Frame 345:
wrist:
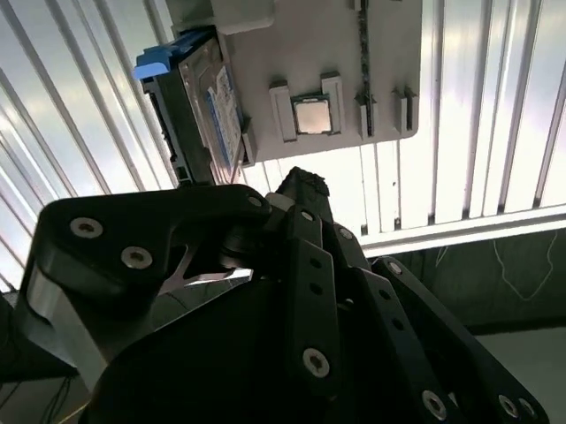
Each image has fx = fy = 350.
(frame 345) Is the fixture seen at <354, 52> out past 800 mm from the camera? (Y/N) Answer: N
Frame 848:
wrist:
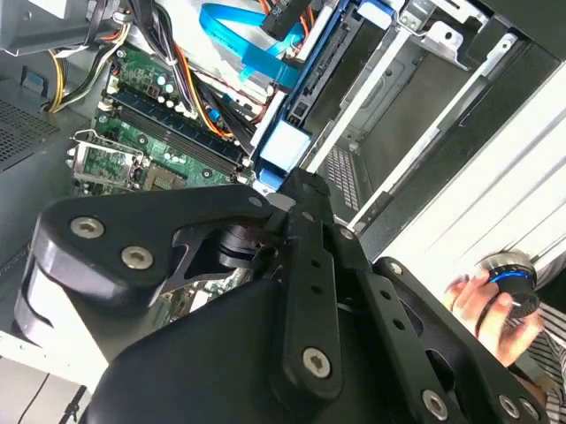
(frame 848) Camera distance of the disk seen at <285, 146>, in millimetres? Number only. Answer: 208
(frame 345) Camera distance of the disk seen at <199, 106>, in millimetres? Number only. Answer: 194
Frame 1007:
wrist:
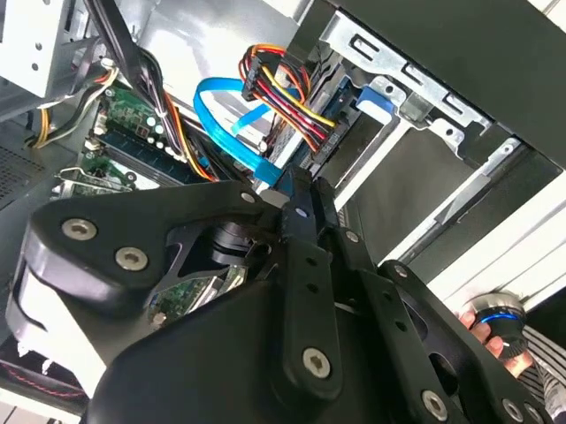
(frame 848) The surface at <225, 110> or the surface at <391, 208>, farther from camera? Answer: surface at <225, 110>
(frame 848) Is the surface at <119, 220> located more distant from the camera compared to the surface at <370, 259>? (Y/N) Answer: N
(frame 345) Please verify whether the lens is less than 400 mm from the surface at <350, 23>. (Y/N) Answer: Y
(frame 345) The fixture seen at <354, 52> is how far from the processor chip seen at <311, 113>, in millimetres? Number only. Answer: 63
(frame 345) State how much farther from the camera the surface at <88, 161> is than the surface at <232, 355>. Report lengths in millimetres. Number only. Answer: 303
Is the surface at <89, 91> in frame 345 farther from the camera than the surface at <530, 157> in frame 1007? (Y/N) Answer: Y
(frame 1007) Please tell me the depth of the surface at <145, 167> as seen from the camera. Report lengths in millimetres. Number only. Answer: 319
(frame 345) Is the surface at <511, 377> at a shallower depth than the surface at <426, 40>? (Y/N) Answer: Y
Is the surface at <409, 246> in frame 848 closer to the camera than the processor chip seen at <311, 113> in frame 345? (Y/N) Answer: N
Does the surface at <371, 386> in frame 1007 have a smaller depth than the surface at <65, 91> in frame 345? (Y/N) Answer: Y
